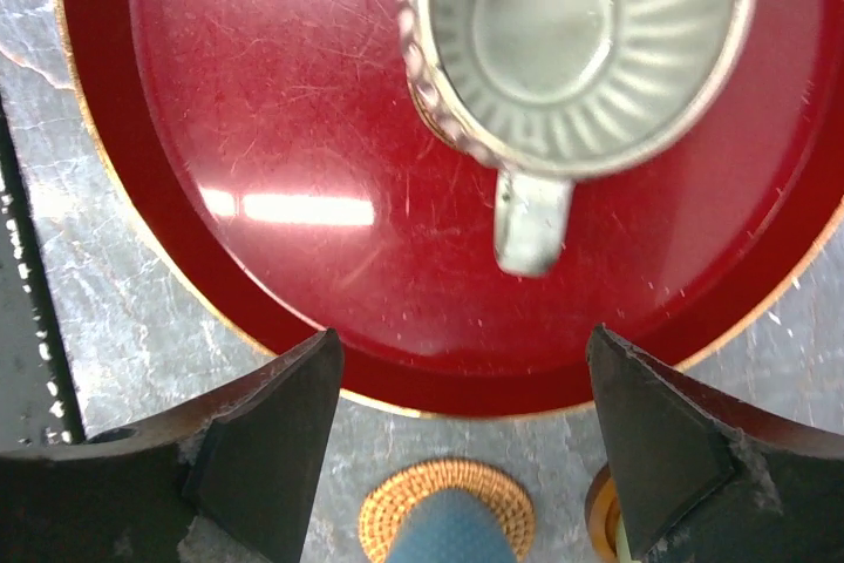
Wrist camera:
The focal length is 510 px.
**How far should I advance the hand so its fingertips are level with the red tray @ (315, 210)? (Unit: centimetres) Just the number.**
8.2

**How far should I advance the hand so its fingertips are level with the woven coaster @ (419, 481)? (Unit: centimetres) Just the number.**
0.8

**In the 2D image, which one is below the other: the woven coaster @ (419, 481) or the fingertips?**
the woven coaster @ (419, 481)

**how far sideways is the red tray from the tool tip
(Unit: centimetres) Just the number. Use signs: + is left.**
6.5

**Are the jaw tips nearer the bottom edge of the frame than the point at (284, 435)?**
no

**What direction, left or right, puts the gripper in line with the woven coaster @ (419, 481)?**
left

